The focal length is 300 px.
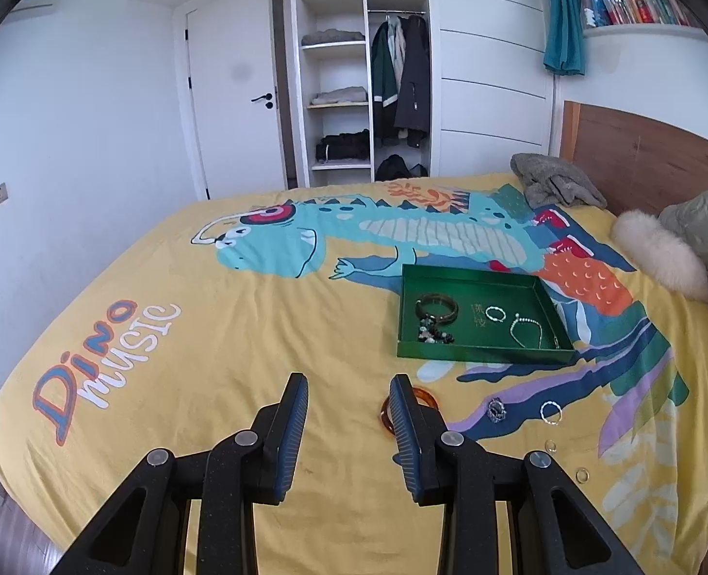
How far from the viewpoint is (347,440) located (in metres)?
0.334

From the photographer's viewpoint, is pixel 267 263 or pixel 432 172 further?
pixel 432 172

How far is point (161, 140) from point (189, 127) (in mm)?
303

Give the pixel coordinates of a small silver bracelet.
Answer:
(496, 313)

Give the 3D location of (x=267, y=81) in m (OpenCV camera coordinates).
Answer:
(-0.562, -1.381, 1.584)

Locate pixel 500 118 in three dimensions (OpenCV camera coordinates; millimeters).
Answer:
(801, -936, 1305)

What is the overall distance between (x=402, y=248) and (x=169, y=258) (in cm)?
65.1

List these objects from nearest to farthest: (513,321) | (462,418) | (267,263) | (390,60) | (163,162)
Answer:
(462,418)
(513,321)
(267,263)
(390,60)
(163,162)

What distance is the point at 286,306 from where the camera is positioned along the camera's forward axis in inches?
21.15

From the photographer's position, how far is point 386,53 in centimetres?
127.2

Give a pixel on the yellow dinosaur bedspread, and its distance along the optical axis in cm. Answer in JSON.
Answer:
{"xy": [187, 283], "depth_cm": 62.6}

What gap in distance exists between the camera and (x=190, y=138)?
1.978m

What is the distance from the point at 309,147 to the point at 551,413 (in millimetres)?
1692

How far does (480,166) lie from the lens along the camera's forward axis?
1.479m

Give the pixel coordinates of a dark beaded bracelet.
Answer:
(431,333)

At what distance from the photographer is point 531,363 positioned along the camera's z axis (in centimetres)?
40.1

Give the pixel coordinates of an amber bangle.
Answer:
(427, 399)

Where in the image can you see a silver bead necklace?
[529,332]

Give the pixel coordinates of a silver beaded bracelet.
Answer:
[551, 413]

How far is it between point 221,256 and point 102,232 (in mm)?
1334

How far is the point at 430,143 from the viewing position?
57.93 inches

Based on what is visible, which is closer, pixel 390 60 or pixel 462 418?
pixel 462 418

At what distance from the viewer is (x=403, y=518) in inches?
9.75
